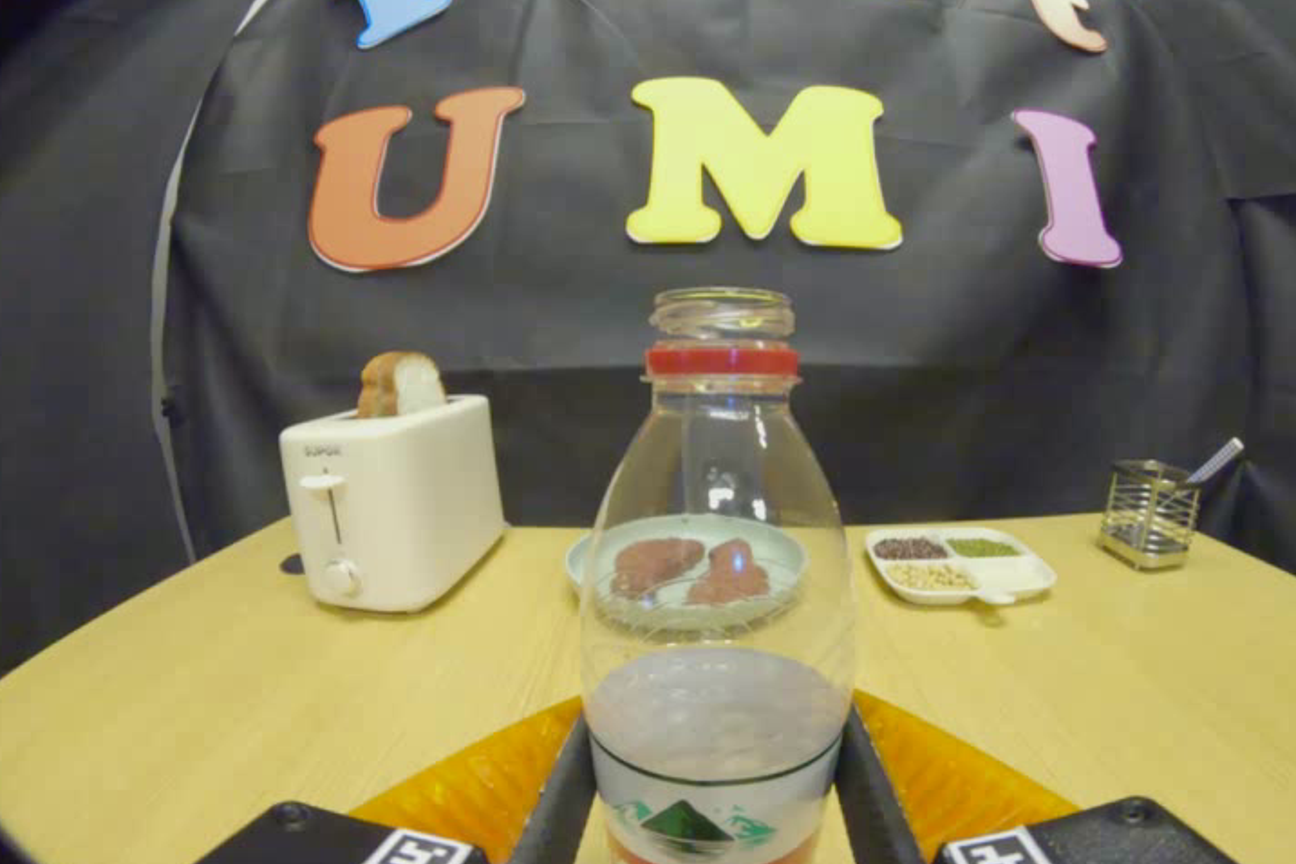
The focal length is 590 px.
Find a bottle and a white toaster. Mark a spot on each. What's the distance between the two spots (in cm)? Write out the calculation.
Bottle: pixel (716, 563), depth ≈ 10.3 cm
White toaster: pixel (394, 499), depth ≈ 38.2 cm
Offset across the image ≈ 22.9 cm
Depth offset = 38.2 − 10.3 = 27.9 cm
Straight-line distance = √(offset across the image² + depth offset²) = √(22.9² + 27.9²) = 36.1 cm
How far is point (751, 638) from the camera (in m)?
0.102
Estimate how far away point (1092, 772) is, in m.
0.214
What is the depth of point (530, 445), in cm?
66.1
